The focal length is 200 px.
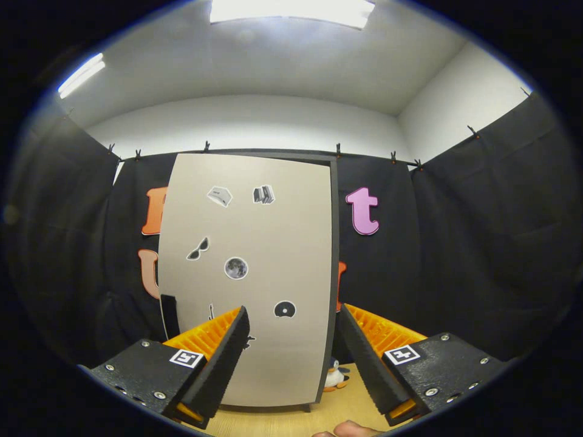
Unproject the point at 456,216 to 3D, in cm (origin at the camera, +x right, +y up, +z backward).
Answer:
(88.7, 2.2, -79.8)

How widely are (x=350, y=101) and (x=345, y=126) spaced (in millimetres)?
471

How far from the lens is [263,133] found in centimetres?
137.3

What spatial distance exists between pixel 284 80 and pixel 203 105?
2.580 ft

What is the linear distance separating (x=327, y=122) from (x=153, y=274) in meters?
1.713

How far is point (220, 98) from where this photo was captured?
4.850 ft

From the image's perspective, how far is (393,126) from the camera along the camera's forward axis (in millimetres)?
1588

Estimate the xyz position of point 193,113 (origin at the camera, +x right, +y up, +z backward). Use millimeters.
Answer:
(-878, 1087, -1391)

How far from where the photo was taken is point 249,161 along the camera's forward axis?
0.350m

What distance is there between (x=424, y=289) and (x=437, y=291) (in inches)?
3.92

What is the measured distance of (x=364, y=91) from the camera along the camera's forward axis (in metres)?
1.420

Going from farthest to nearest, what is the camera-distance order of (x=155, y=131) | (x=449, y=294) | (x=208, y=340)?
(x=155, y=131)
(x=449, y=294)
(x=208, y=340)

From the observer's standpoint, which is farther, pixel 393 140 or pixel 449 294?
pixel 393 140

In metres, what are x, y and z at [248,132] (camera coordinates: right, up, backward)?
(-0.331, 0.754, -1.365)

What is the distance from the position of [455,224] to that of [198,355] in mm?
1181

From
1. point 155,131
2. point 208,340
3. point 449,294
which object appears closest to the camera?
point 208,340

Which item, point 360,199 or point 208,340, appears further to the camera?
point 360,199

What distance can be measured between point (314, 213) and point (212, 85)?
6.390 feet

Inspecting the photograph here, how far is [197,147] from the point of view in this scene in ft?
4.201

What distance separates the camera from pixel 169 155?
105.6 cm

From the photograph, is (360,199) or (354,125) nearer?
(360,199)

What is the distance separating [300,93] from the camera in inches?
61.28

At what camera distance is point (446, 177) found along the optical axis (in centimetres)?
89.3
